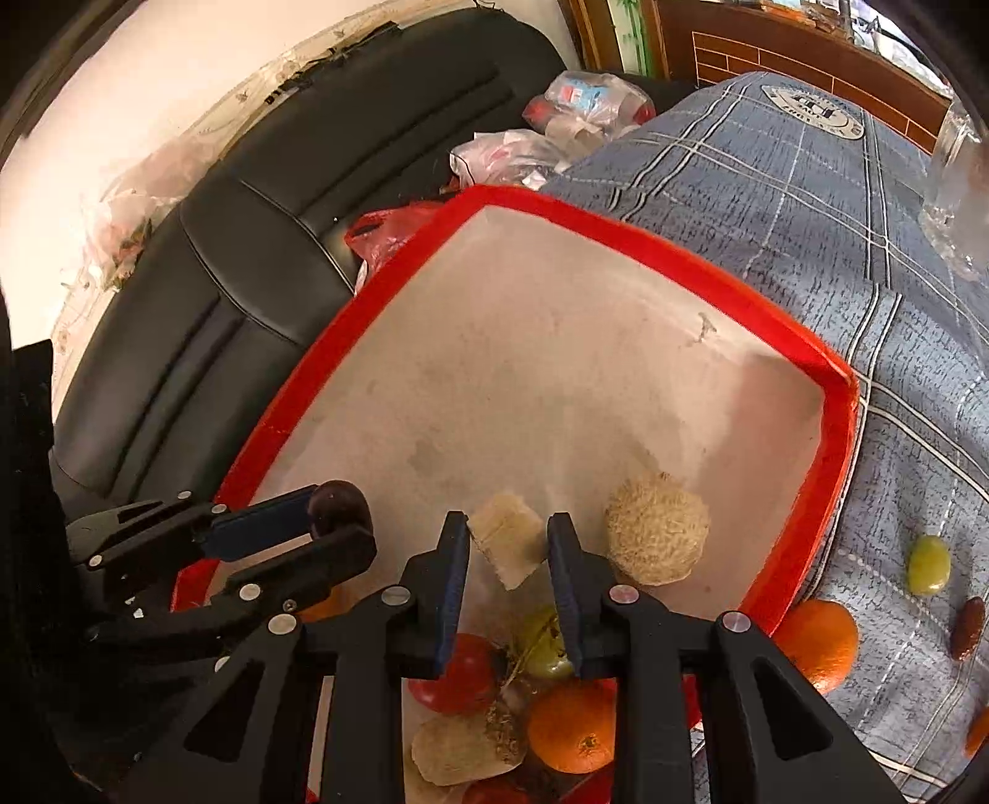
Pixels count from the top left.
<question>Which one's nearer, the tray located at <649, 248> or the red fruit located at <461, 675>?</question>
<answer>red fruit</answer>
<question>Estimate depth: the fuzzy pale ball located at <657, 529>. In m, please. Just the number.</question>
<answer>0.100</answer>
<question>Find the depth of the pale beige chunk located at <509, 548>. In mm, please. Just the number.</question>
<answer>110</answer>
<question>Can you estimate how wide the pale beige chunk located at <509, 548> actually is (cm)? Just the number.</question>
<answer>2.1</answer>
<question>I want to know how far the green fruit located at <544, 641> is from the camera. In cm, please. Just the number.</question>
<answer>10.1</answer>
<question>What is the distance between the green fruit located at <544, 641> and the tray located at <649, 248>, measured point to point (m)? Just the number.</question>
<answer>0.150</answer>
